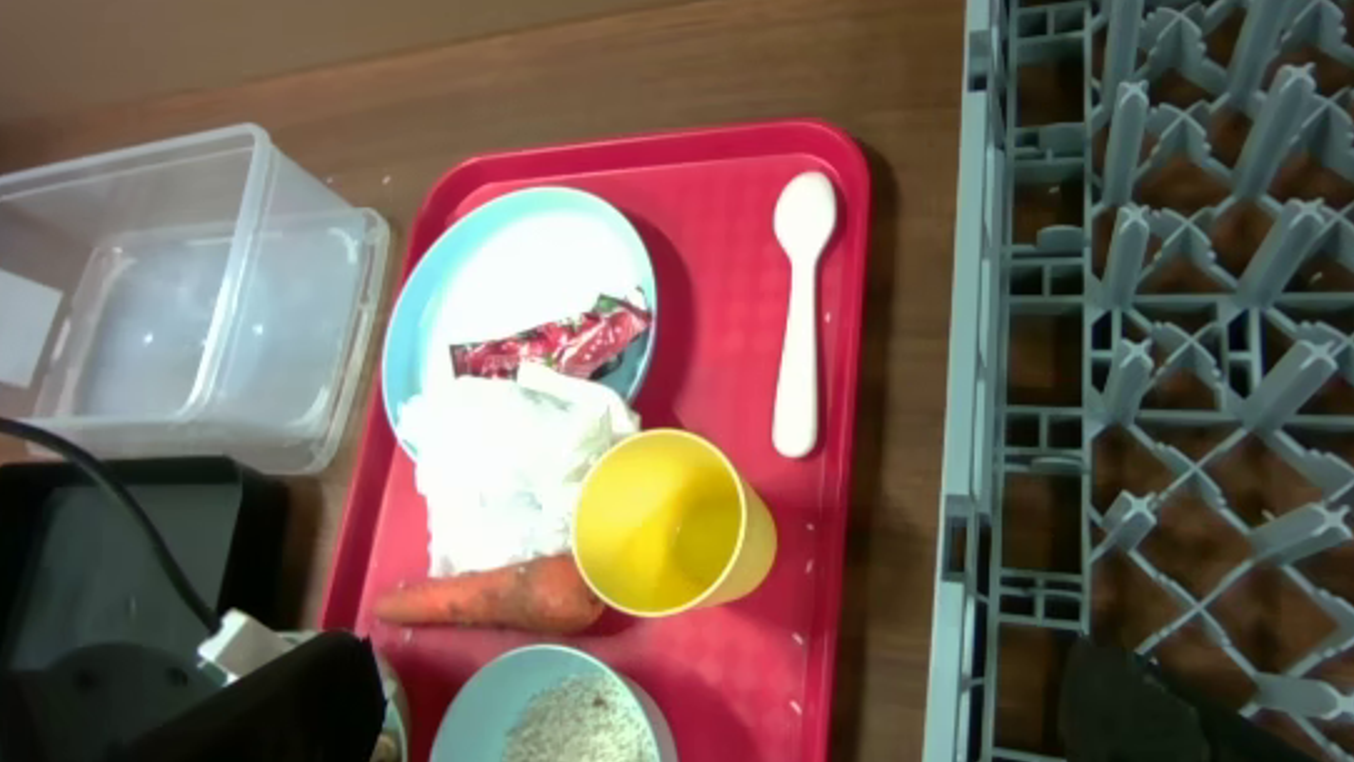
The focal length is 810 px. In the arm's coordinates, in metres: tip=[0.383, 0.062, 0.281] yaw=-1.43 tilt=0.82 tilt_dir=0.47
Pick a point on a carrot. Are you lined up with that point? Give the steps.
Carrot: pixel (535, 598)
Where the gripper would land if lowered straight down: (934, 663)
Offset right in the image ≈ -0.181 m
Offset up in the image ≈ 0.028 m
Image right, in the arm's axes = (cos(yaw), sin(yaw)) = (cos(-1.43), sin(-1.43)) = (0.140, -0.990)
Image up, in the arm's axes = (-sin(yaw), cos(yaw)) = (0.990, 0.140)
Move = offset right × image right + offset up × image up = -0.181 × (0.140, -0.990) + 0.028 × (0.990, 0.140) = (0.002, 0.183) m
New position = tip + move = (0.383, 0.062) + (0.002, 0.183) = (0.385, 0.245) m
Length of the move = √(0.002² + 0.183²) = 0.183 m
Lined up (within 0.02 m)? 0.183 ≥ 0.02, so no
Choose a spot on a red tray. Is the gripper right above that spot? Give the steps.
Red tray: pixel (730, 663)
Where the gripper would land if lowered straight down: (934, 663)
Offset right in the image ≈ -0.094 m
Offset up in the image ≈ 0.000 m
Image right, in the arm's axes = (cos(yaw), sin(yaw)) = (cos(-1.43), sin(-1.43)) = (0.140, -0.990)
Image up, in the arm's axes = (-sin(yaw), cos(yaw)) = (0.990, 0.140)
Move = offset right × image right + offset up × image up = -0.094 × (0.140, -0.990) + 0.000 × (0.990, 0.140) = (-0.013, 0.093) m
New position = tip + move = (0.383, 0.062) + (-0.013, 0.093) = (0.370, 0.155) m
Length of the move = √((-0.013)² + 0.093²) = 0.094 m
Lined up (within 0.02 m)? 0.094 ≥ 0.02, so no
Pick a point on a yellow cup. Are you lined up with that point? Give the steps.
Yellow cup: pixel (675, 535)
Where the gripper would land if lowered straight down: (934, 663)
Offset right in the image ≈ -0.117 m
Offset up in the image ≈ 0.058 m
Image right, in the arm's axes = (cos(yaw), sin(yaw)) = (cos(-1.43), sin(-1.43)) = (0.140, -0.990)
Image up, in the arm's axes = (-sin(yaw), cos(yaw)) = (0.990, 0.140)
Move = offset right × image right + offset up × image up = -0.117 × (0.140, -0.990) + 0.058 × (0.990, 0.140) = (0.041, 0.124) m
New position = tip + move = (0.383, 0.062) + (0.041, 0.124) = (0.424, 0.186) m
Length of the move = √(0.041² + 0.124²) = 0.131 m
Lined up (within 0.02 m)? 0.131 ≥ 0.02, so no
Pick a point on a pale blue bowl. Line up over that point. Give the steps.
Pale blue bowl: pixel (513, 216)
Where the gripper would land if lowered straight down: (934, 663)
Offset right in the image ≈ -0.235 m
Offset up in the image ≈ 0.261 m
Image right, in the arm's axes = (cos(yaw), sin(yaw)) = (cos(-1.43), sin(-1.43)) = (0.140, -0.990)
Image up, in the arm's axes = (-sin(yaw), cos(yaw)) = (0.990, 0.140)
Move = offset right × image right + offset up × image up = -0.235 × (0.140, -0.990) + 0.261 × (0.990, 0.140) = (0.225, 0.269) m
New position = tip + move = (0.383, 0.062) + (0.225, 0.269) = (0.608, 0.331) m
Length of the move = √(0.225² + 0.269²) = 0.351 m
Lined up already (within 0.02 m)? 0.351 ≥ 0.02, so no
